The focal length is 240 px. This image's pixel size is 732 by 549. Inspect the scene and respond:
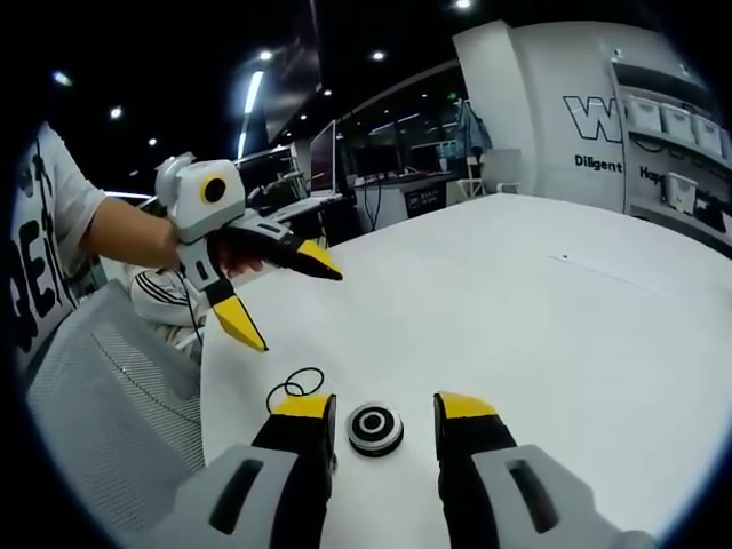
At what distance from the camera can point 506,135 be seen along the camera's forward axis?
69.79 inches

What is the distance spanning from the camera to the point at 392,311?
0.32 meters

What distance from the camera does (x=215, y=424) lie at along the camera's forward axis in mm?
179

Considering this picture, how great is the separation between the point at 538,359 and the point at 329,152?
75.7 cm

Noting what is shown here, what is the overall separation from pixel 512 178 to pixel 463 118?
2.505 ft

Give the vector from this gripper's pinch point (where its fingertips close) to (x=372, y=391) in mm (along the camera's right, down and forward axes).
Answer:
(-8, 39, 80)

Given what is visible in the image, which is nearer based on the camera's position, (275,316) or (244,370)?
(244,370)

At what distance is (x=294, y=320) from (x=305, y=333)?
1.70 inches

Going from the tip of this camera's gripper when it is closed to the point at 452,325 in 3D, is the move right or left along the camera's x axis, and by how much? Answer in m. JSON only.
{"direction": "right", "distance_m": 0.083}

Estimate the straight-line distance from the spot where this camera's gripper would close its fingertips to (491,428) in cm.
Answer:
7.1

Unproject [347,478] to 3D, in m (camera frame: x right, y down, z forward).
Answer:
(-0.021, 0.142, 0.131)

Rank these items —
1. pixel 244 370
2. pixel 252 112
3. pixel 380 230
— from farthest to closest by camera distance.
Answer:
1. pixel 252 112
2. pixel 380 230
3. pixel 244 370

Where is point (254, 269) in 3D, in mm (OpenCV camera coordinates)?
(-135, -13, 243)

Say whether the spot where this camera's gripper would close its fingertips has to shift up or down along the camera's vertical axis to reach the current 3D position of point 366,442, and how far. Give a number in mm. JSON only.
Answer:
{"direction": "down", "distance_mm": 51}

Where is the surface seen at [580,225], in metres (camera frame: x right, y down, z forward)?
(0.541, -0.147, 0.463)

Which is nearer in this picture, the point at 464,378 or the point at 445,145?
the point at 464,378

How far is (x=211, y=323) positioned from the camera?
382mm

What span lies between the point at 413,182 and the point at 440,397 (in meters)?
2.15

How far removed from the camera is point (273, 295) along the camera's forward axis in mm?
434

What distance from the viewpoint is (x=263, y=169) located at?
153.77 inches

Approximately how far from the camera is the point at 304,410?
88mm

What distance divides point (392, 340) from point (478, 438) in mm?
205

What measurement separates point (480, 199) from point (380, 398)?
0.91m

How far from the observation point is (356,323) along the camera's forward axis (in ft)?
1.01

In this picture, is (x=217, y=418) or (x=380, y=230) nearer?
(x=217, y=418)

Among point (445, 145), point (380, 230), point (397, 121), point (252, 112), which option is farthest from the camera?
point (397, 121)

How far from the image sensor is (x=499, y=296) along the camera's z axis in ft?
0.96
